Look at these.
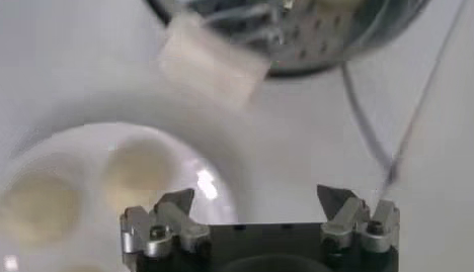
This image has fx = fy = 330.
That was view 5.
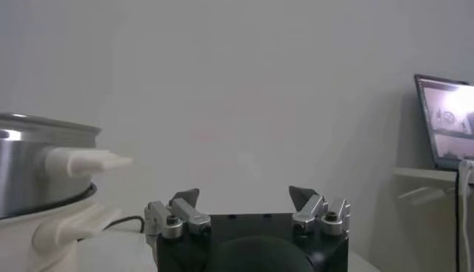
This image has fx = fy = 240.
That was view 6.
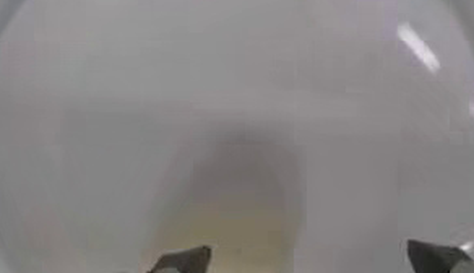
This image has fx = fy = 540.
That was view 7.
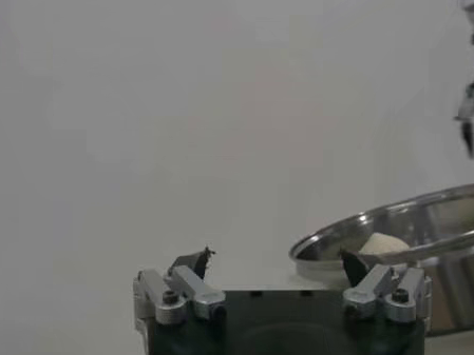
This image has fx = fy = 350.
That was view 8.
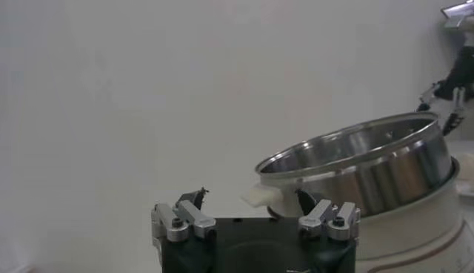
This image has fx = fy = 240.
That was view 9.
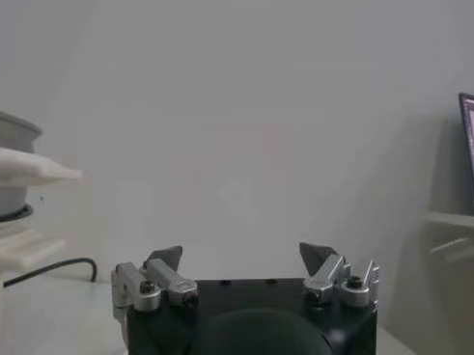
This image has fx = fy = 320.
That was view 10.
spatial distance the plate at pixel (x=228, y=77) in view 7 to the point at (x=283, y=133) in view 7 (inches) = 2.0
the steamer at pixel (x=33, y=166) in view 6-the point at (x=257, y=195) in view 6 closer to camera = steamer at pixel (x=33, y=166) in view 6
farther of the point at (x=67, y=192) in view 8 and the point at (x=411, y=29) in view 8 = point at (x=411, y=29) in view 8
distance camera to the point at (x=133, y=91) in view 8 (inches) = 27.5
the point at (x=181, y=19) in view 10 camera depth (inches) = 23.5
